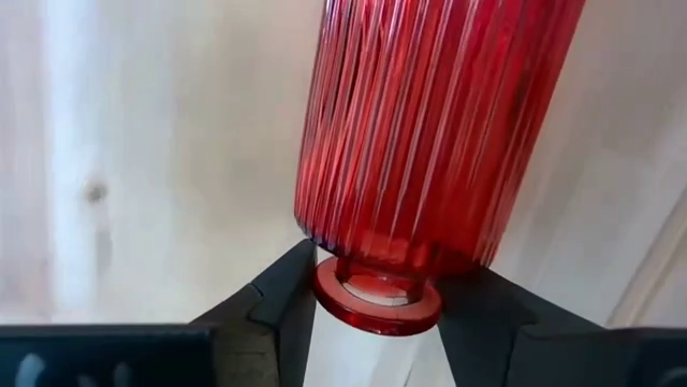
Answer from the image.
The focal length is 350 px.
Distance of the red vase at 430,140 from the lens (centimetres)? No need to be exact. 7
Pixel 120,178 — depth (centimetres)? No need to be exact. 12
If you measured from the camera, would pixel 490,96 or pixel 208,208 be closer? pixel 490,96
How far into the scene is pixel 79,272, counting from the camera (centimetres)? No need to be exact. 13
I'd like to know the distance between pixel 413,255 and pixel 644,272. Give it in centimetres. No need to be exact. 10
